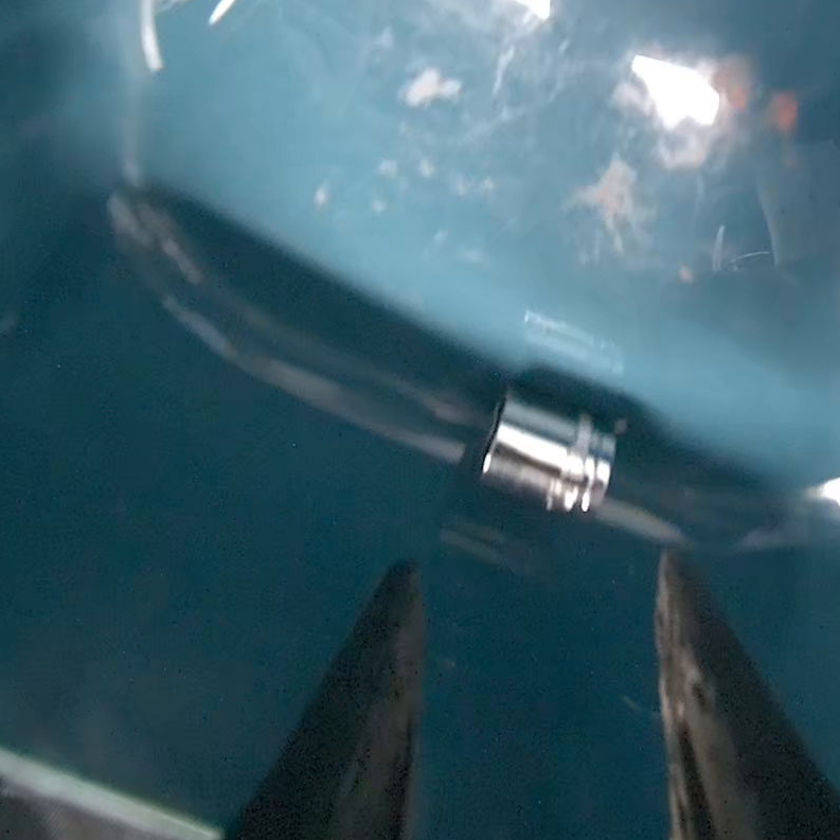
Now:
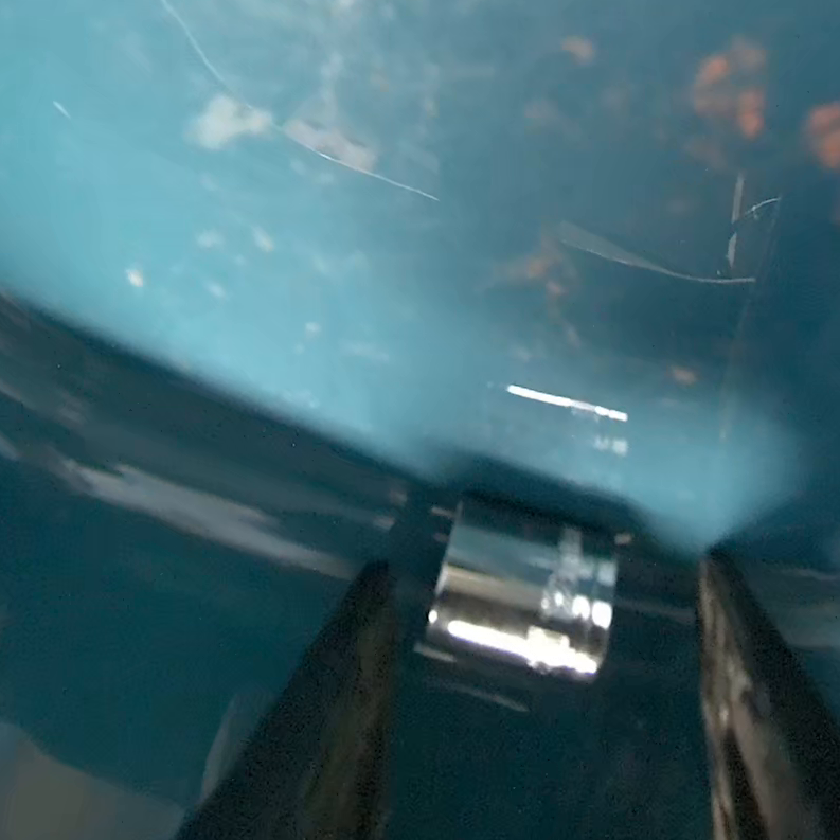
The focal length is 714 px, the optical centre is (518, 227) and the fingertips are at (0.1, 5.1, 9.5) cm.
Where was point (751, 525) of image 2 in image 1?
[710, 424]
